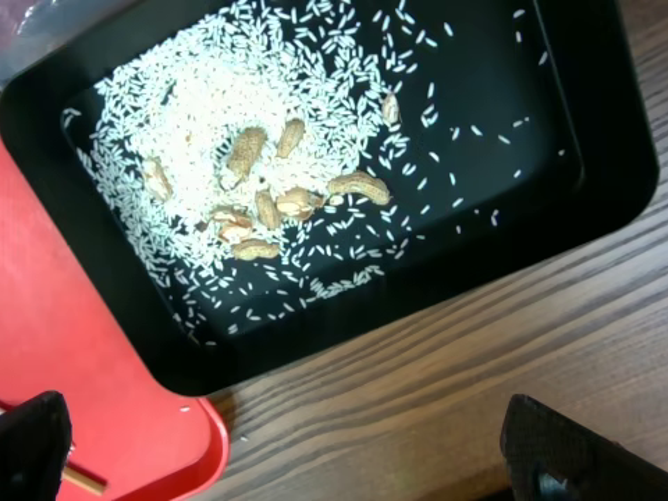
Relative to the camera, the spot at (x=53, y=135) sits at a depth of 8.9 in.
The spot at (x=501, y=174) is at a depth of 10.0 in.
Looking through the camera, the spot at (x=11, y=35) is about 7.6 in away.
